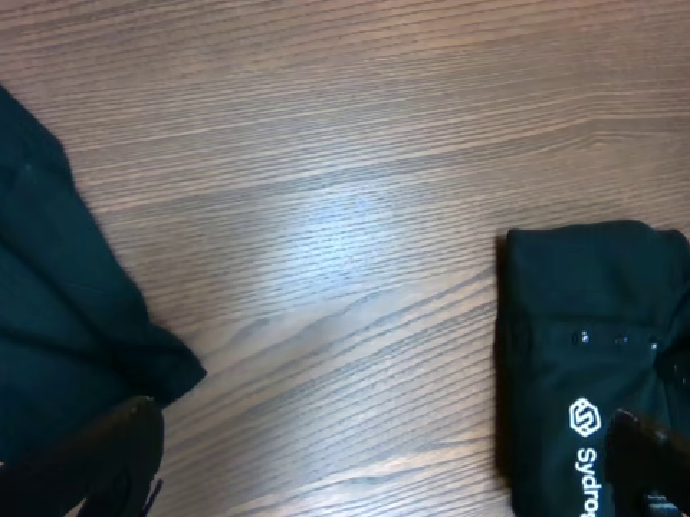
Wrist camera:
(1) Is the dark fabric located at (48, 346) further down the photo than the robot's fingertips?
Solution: No.
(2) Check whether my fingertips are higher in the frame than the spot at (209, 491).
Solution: Yes.
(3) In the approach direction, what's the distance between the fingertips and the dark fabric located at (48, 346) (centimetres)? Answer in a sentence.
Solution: Looking down the gripper's axis, the fingertips are behind the dark fabric located at (48, 346) by 15.4 cm.
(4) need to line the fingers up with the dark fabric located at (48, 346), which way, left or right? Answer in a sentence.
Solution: For alignment with the dark fabric located at (48, 346), the direction of travel is left.
